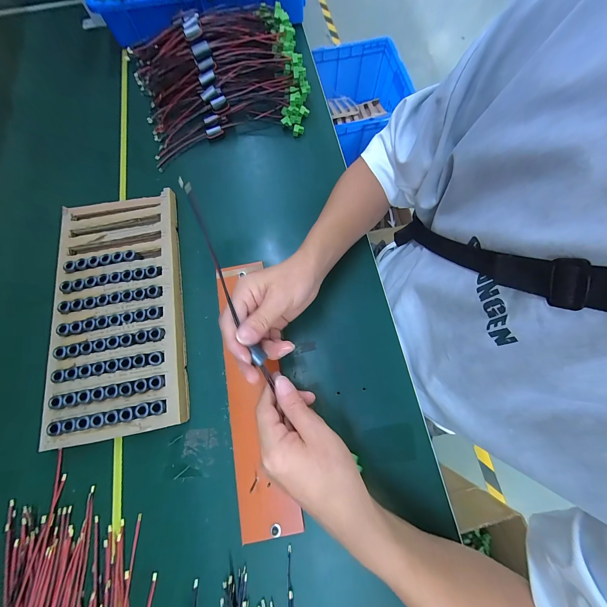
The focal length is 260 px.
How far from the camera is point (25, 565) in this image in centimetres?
29.5

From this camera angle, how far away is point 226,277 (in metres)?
0.39

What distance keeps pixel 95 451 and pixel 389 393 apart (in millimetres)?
388

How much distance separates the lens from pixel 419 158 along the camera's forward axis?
0.969 ft

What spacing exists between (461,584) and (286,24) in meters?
0.80

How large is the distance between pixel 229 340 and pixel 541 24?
0.34 m

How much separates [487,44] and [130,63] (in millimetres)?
623

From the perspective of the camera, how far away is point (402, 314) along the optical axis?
1.259 ft

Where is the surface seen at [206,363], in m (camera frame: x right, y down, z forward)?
(-0.136, 0.084, 0.362)

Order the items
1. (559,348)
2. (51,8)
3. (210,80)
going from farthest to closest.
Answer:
(51,8), (210,80), (559,348)

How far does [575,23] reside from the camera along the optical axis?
161 millimetres

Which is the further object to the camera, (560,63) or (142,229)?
(142,229)

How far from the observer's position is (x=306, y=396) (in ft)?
0.94

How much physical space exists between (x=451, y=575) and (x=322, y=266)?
1.024ft

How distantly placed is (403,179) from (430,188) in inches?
1.34

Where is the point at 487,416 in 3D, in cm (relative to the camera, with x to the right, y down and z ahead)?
(18.9, 11.7, 26.6)

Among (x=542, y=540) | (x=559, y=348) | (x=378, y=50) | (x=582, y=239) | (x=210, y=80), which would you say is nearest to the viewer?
(x=582, y=239)

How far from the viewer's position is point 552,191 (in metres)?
0.17

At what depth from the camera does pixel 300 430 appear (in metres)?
0.23

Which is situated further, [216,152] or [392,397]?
[216,152]

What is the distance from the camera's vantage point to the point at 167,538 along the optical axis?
305mm

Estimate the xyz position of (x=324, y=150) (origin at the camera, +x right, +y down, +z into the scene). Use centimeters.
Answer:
(4.2, -29.8, 50.2)

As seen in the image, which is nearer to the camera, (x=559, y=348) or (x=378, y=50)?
(x=559, y=348)
